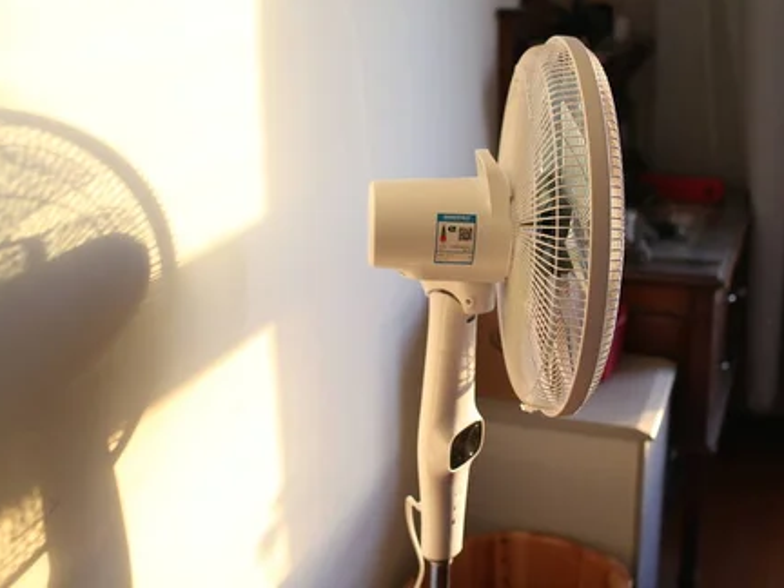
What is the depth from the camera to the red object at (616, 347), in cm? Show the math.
Edge pixels: (625, 305), (607, 379)
True size across the view ≈ 14.3 cm
Size in the image = sqrt((625 - 607)^2 + (379 - 305)^2) = 76 px
Focal length ≈ 1010 px
Distance = focal length * true size / size in the image = 1010 * 14.3 / 76 = 190.0 cm
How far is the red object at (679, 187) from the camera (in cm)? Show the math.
Edge pixels: (644, 183), (725, 188)
True size across the view ≈ 20.5 cm
Size in the image = sqrt((725 - 644)^2 + (188 - 183)^2) = 81 px
Distance = focal length * true size / size in the image = 1010 * 20.5 / 81 = 255.6 cm
